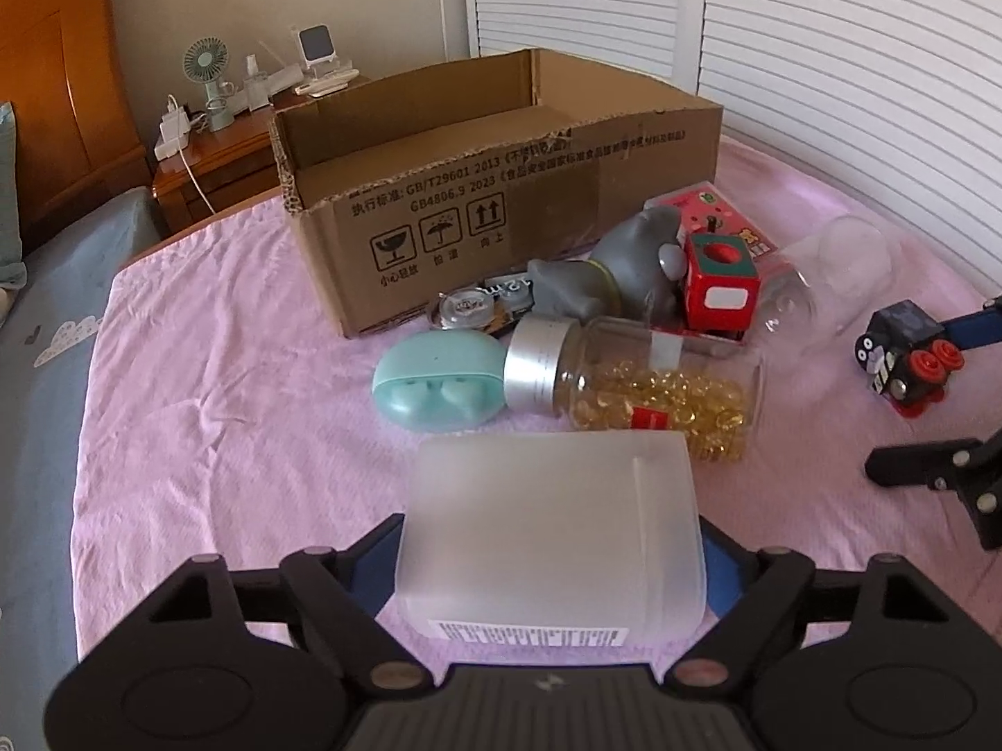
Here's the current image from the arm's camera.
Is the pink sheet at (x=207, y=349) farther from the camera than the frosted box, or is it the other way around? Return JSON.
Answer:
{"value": "pink sheet"}
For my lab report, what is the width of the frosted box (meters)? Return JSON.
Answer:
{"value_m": 0.076}
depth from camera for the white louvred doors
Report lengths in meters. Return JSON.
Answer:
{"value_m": 0.365}
